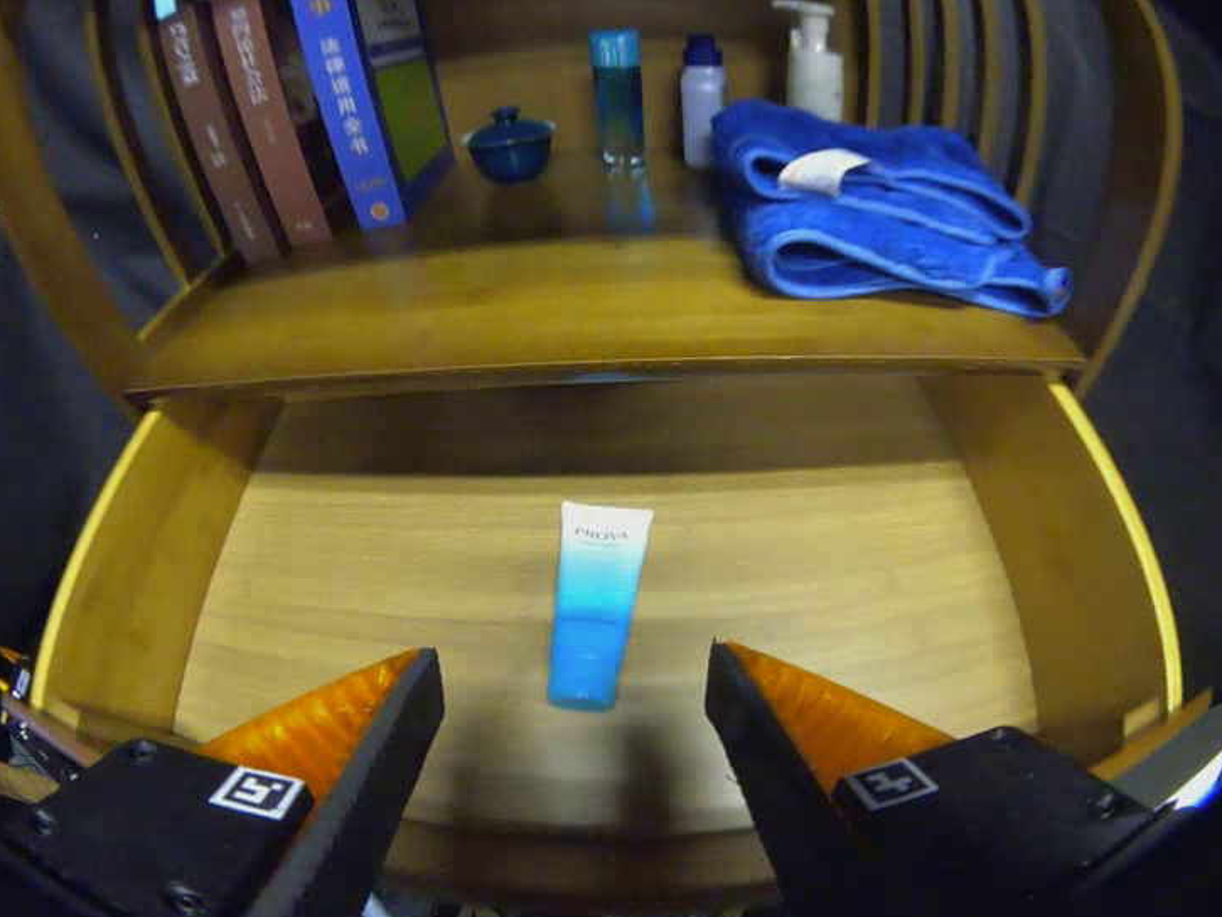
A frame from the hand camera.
Q: Could you check if the pulled-out wooden drawer located at x=157, y=568 is to the left or right of the blue-and-white squeeze tube located at x=597, y=605 in this image?
(1) left
(2) right
A: 1
Q: Given a 92 millimetres finger opening, is the blue-and-white squeeze tube located at x=597, y=605 too wide?
(1) No
(2) Yes
A: 1
